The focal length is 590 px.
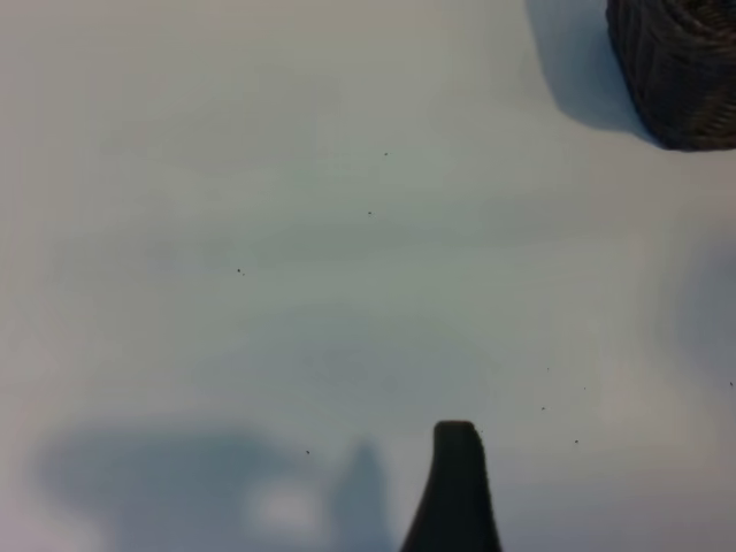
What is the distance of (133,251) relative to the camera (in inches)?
14.56

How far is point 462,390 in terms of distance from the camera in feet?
1.088

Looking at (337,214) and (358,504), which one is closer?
(358,504)

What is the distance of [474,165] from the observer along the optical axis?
0.409m

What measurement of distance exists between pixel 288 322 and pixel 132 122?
7.59 inches

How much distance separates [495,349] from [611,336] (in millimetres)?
70

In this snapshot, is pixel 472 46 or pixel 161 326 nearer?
pixel 161 326

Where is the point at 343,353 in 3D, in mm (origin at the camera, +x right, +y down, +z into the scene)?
(-18, 53, 340)

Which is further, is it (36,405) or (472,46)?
(472,46)

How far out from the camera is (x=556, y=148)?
41.8 cm

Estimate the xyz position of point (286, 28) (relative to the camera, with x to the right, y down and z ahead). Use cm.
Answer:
(-7.0, -18.5, 47.3)

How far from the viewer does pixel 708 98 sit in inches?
14.42

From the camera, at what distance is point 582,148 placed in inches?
16.45

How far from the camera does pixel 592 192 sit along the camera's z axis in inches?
15.74

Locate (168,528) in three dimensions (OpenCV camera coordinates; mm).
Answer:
(-102, 132, 294)

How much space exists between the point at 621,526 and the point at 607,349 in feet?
0.310

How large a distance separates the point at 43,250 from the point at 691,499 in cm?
39.3

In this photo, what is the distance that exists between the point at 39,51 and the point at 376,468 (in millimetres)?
395

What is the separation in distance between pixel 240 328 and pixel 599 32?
0.366 meters

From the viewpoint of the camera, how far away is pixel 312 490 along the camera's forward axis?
11.98 inches

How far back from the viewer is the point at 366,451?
31.4 cm
